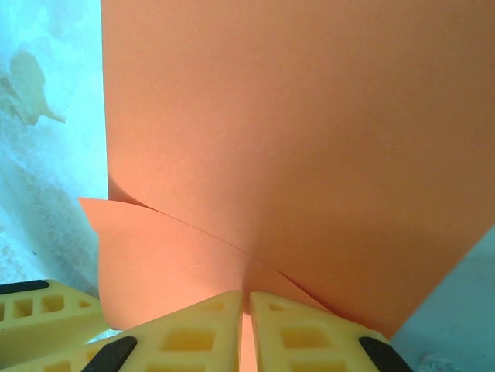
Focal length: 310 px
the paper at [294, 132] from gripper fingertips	5.7 cm
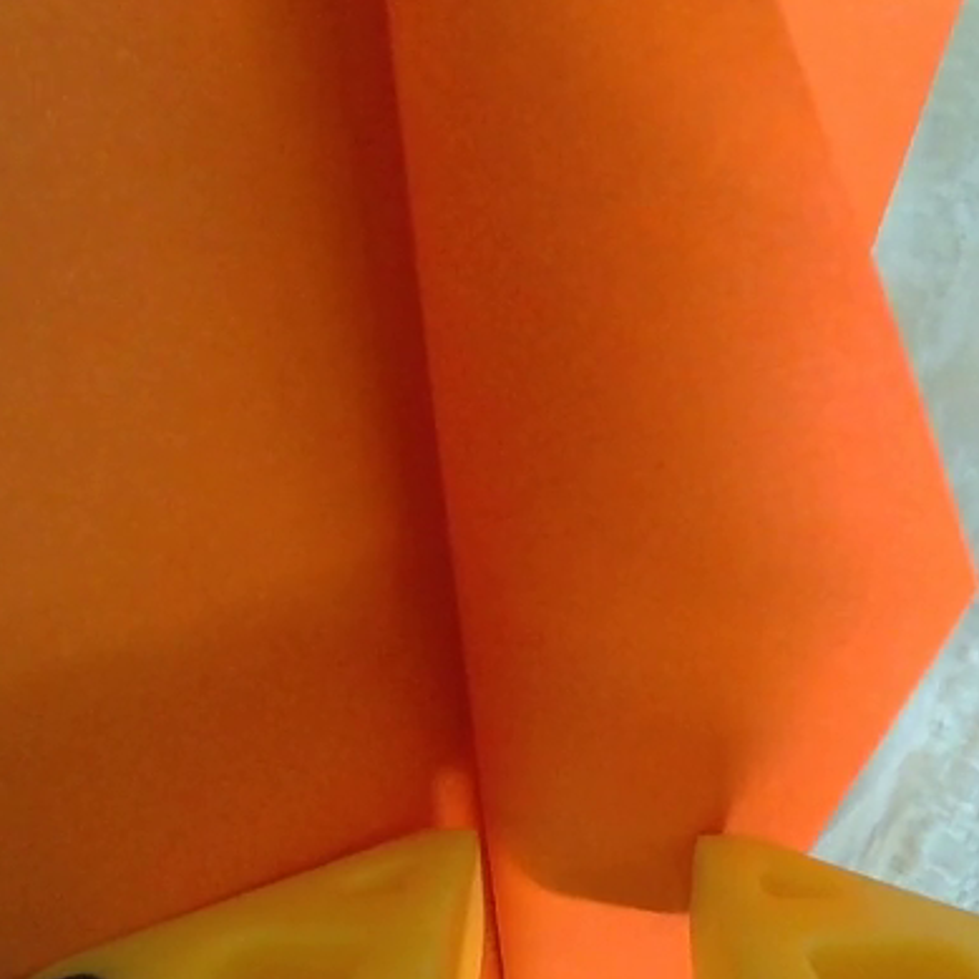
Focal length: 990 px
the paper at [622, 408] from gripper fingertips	4.5 cm
